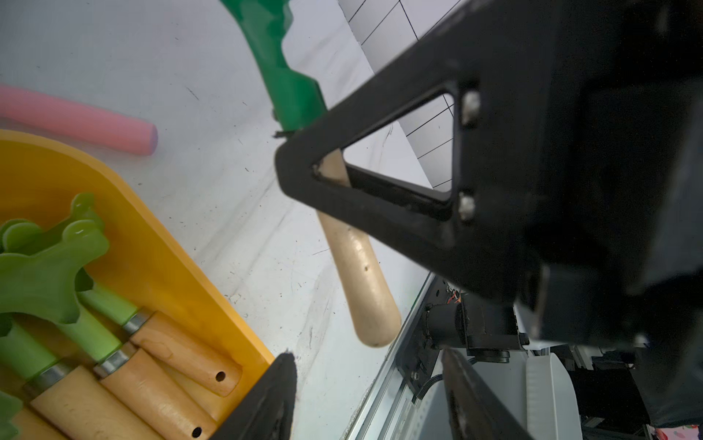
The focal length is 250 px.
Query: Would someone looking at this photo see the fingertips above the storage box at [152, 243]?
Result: No.
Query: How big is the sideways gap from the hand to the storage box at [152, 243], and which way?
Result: Close to 13.1 centimetres to the left.
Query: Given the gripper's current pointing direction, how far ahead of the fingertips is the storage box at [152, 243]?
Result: 7.0 centimetres or so.
